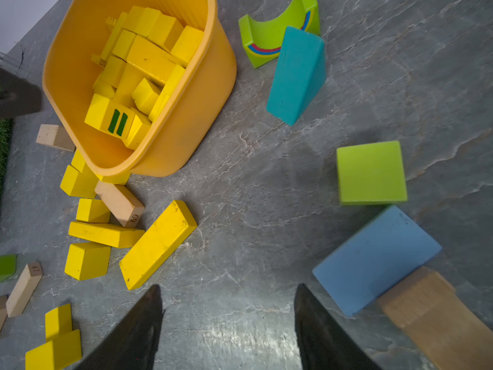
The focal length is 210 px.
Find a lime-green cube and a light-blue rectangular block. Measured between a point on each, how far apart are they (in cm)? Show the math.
Lime-green cube: at (371, 172), depth ≈ 11.3 cm
Light-blue rectangular block: at (391, 247), depth ≈ 11.4 cm
Gap in the image plane ≈ 4.0 cm
Depth gap = 11.4 - 11.3 = 0.1 cm
Distance = √(gap in the image plane² + depth gap²) = √(4.0² + 0.1²) = 4.0 cm
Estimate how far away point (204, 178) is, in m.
0.199
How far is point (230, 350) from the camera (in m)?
0.159
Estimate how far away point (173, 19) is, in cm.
20.7
